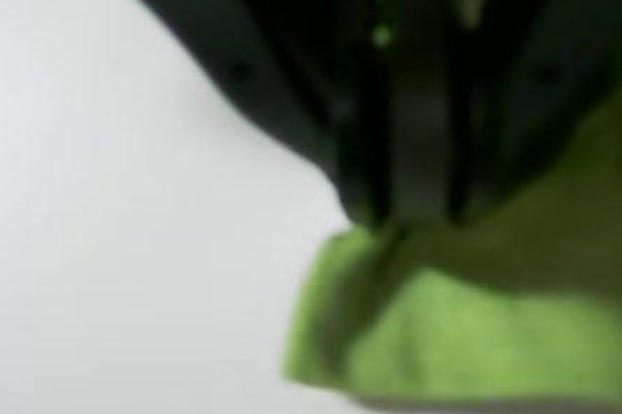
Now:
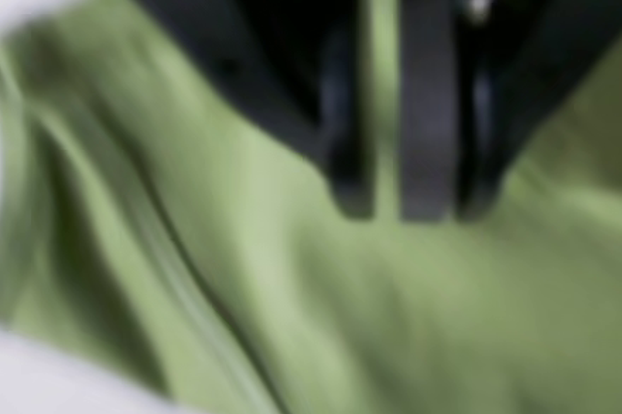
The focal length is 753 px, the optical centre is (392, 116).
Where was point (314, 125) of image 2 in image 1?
on the gripper
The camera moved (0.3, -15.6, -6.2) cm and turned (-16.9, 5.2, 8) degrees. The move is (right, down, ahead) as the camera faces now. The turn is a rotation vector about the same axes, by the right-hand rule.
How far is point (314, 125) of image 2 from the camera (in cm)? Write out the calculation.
In image 1: it moves with the camera, so can't triangulate
Estimated depth ≈ 9.9 cm
